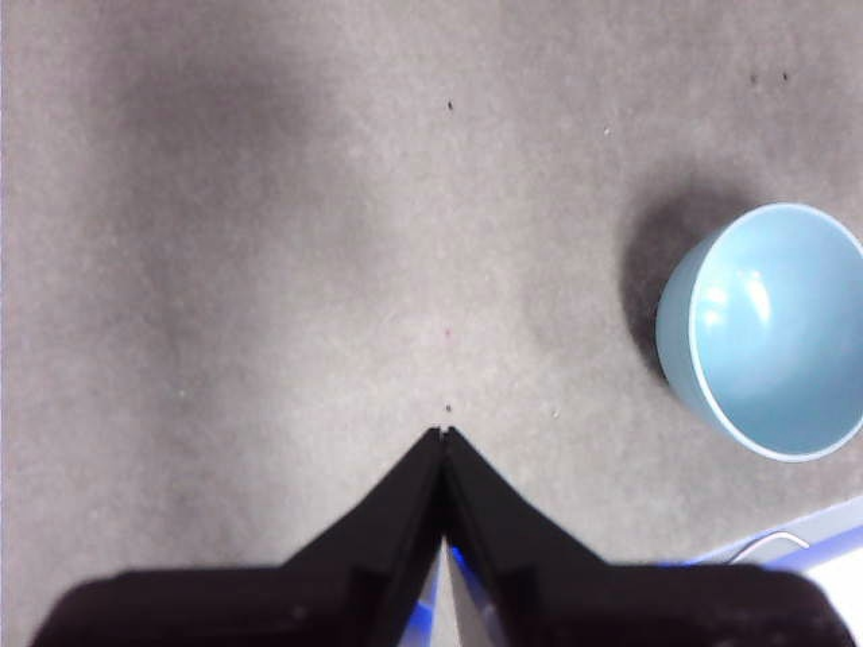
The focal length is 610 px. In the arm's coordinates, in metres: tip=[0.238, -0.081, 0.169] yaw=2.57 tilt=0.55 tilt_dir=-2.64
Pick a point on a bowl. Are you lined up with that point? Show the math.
Bowl: pixel (769, 330)
Where the gripper would land: (343, 430)
Gap right in the picture ~ 0.235 m
Gap up in the picture ~ 0.050 m
Picture right, in the arm's axes = (cos(yaw), sin(yaw)) = (cos(2.57), sin(2.57)) = (-0.841, 0.541)
Picture up, in the arm's axes = (-sin(yaw), cos(yaw)) = (-0.541, -0.841)
Move = gap right * picture right + gap up * picture up = 0.235 * (-0.841, 0.541) + 0.050 * (-0.541, -0.841) = (-0.225, 0.085) m
Goal = tip + move = (0.238, -0.081) + (-0.225, 0.085) = (0.013, 0.004) m
Length of the move = sqrt((-0.225)**2 + 0.085**2) = 0.241 m
Lined up (within 0.02 m)? 0.241 >= 0.02, so no
